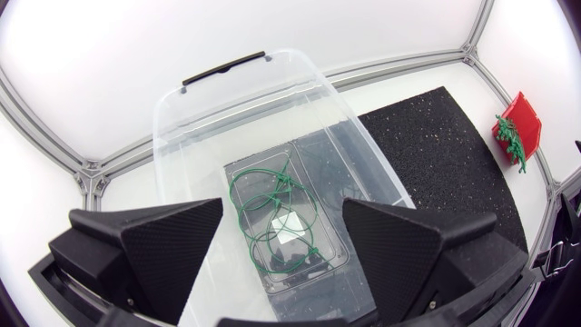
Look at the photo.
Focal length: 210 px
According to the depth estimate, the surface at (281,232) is 11 inches from the camera.
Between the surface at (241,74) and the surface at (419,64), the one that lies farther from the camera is the surface at (419,64).
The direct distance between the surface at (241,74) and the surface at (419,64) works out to 21 inches.
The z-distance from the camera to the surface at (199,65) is 13 inches.
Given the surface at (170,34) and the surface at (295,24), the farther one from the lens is the surface at (295,24).
